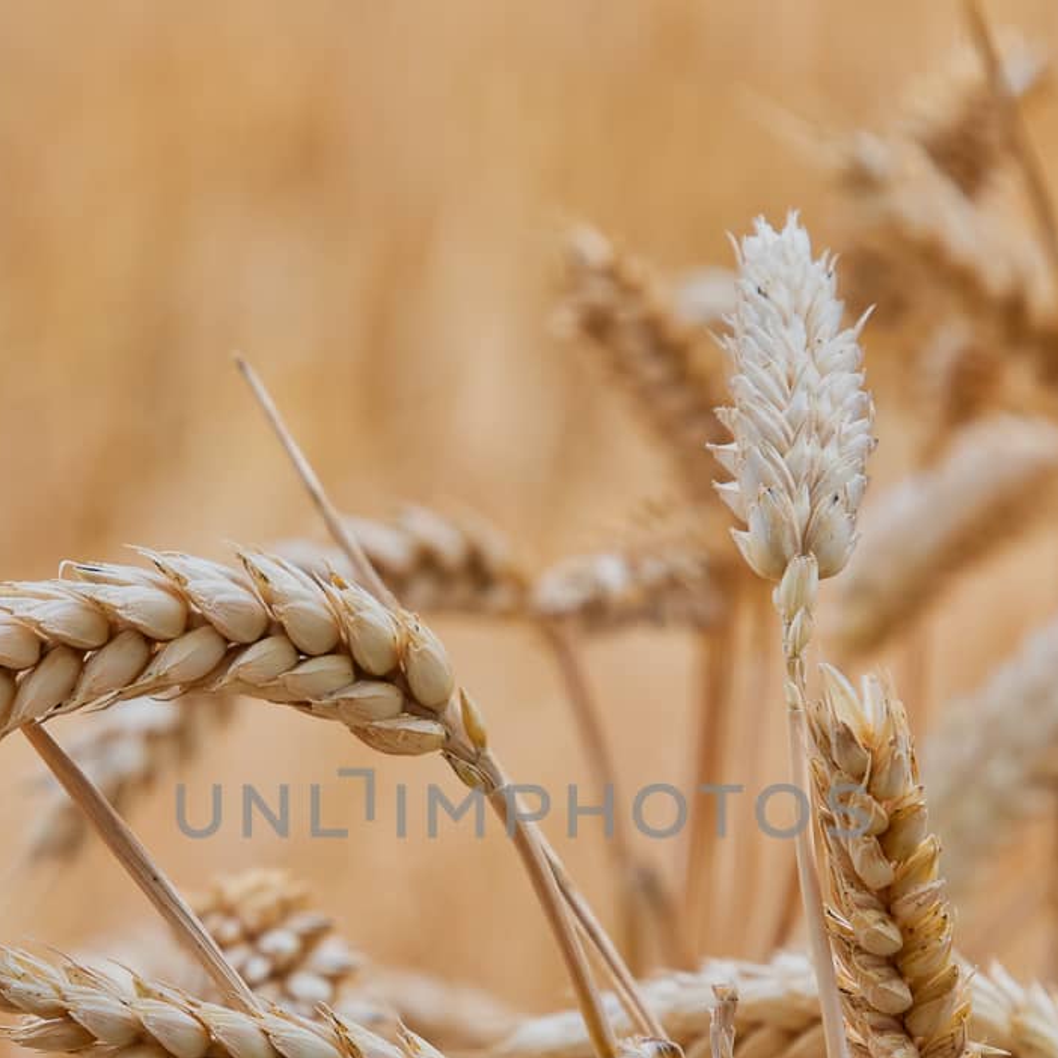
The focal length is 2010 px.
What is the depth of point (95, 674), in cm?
21.4
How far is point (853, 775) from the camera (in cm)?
20.4
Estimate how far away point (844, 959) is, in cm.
21.8
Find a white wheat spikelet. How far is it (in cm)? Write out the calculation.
Pixel: (795, 418)
Edges: (785, 220), (801, 644)
Size in the image = sqrt((801 - 785)^2 + (644 - 220)^2) = 424 px
Physical size: about 4.5 cm
Distance = focal length * physical size / size in the image = 2010 * 4.5 / 424 = 21.3 cm
